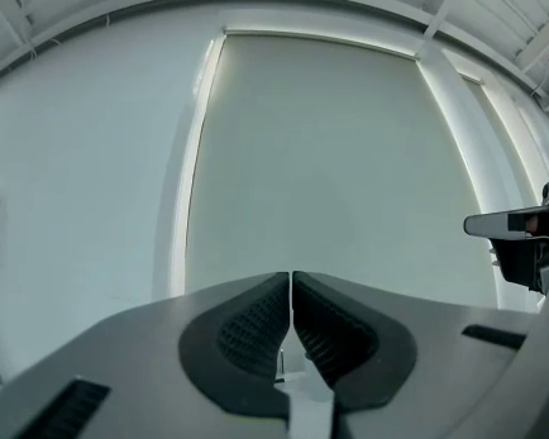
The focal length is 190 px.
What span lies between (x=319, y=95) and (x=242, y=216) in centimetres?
75.8

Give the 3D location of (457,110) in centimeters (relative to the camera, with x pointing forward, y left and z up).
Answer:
(85.1, -128.9, 70.2)

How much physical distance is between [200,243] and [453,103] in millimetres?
1790

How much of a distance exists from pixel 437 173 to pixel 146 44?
1.842m

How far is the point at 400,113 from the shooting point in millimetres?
879

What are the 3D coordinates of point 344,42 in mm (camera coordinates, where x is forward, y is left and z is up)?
(982, -516, 1304)

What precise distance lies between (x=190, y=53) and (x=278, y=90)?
510 millimetres

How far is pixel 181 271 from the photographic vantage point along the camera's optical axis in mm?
667

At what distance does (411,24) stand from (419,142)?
132.2 centimetres

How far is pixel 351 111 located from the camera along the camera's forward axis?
0.853 m

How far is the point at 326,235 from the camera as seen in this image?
724 mm

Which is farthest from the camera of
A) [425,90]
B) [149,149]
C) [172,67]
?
[425,90]

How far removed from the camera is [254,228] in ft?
2.357

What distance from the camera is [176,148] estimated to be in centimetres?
62.8

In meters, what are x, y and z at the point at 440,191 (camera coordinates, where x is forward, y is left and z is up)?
(0.793, -0.873, 0.109)

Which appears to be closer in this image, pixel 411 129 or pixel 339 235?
pixel 339 235

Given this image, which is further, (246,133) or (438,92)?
(438,92)

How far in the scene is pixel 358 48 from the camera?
99.4cm

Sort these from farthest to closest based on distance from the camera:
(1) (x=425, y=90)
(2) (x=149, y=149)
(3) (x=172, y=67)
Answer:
(1) (x=425, y=90) > (3) (x=172, y=67) > (2) (x=149, y=149)

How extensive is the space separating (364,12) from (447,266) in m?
1.919

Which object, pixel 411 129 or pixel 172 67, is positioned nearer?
pixel 172 67

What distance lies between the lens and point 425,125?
34.47 inches

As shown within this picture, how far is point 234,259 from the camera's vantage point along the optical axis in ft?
2.279
